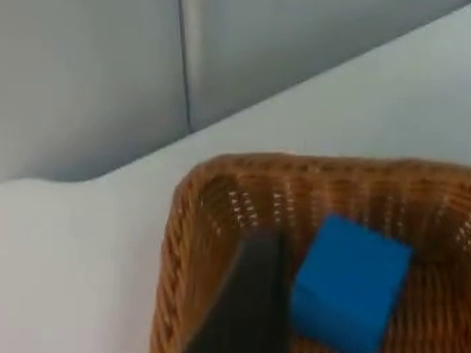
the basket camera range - 0.480 meters
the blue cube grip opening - 0.050 meters
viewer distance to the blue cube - 0.433 meters
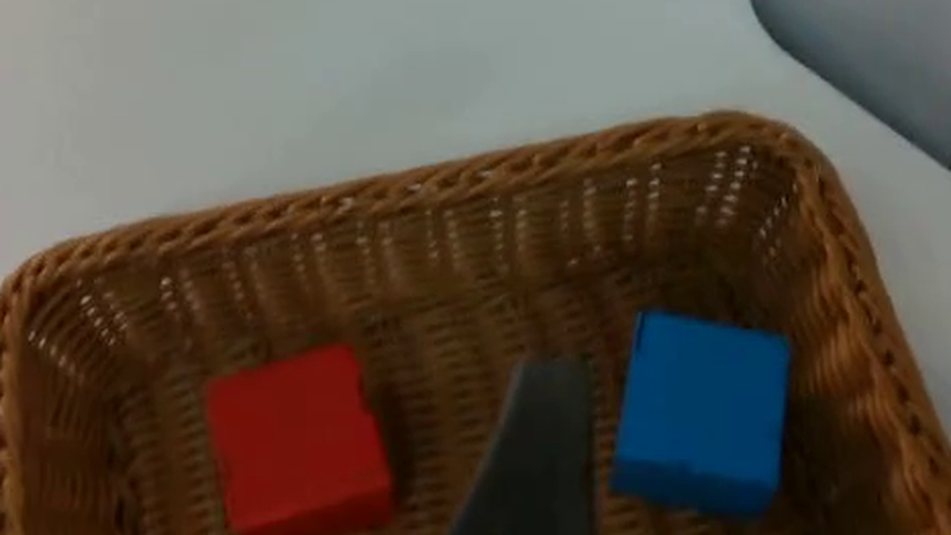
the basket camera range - 0.431 meters
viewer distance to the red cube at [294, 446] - 0.388 meters
